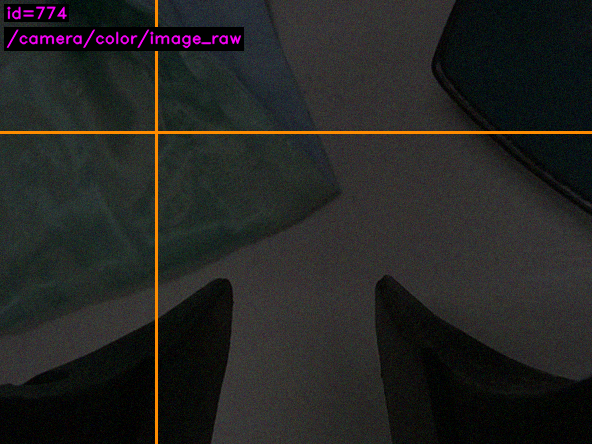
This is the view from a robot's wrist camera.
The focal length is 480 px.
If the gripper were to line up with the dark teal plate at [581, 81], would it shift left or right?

Should be right.

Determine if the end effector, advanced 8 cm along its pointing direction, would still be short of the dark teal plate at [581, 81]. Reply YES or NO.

NO.

